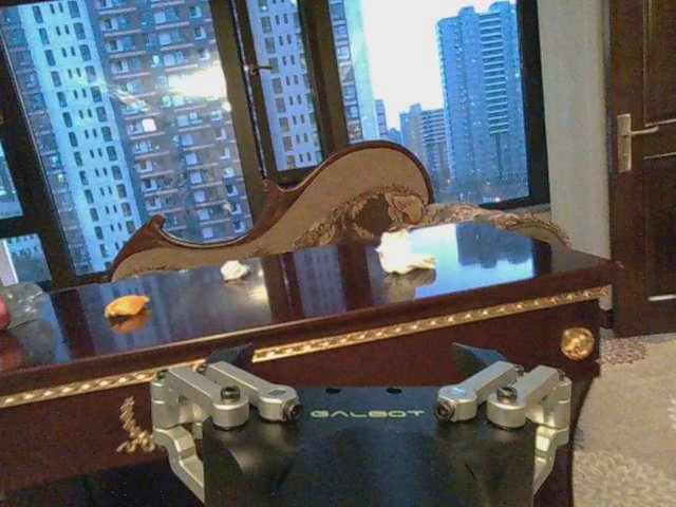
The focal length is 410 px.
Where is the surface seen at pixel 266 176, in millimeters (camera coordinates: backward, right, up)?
(-2480, -409, 467)

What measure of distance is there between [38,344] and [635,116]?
202.6 cm

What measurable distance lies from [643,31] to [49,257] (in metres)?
3.110

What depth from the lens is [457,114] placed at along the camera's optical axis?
258.8cm

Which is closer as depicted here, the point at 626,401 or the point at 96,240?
the point at 626,401

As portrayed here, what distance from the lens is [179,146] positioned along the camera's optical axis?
7.946 ft

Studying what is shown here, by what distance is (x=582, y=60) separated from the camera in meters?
1.746

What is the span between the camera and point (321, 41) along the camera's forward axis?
2387mm

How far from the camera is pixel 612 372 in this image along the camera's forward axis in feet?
5.280

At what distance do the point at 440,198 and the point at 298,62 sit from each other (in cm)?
120.0

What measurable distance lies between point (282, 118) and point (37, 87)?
4.438 ft

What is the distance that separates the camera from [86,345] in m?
0.491

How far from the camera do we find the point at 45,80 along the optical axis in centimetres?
226.0

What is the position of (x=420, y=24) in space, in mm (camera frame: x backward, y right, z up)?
(-2460, 514, 1376)

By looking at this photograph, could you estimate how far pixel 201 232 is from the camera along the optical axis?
2533 millimetres

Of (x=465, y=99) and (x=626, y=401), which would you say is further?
(x=465, y=99)

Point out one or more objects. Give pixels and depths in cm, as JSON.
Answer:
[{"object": "orange scrap", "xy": [128, 304], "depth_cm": 59.0}, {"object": "sofa", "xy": [318, 206], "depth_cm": 185.4}]
